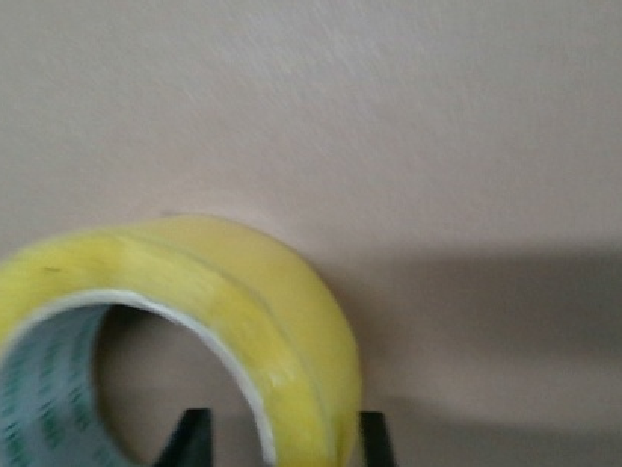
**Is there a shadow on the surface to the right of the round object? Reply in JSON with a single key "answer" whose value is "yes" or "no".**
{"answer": "yes"}

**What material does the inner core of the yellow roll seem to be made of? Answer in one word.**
Cardboard

**What is the depth value of the tape at (290,366), in cm? Reply in plain English.**
Its depth is about 13.6 cm.

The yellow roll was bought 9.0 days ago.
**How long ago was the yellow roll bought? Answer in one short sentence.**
The yellow roll was bought 9.0 days ago.

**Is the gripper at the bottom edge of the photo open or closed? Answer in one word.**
Open

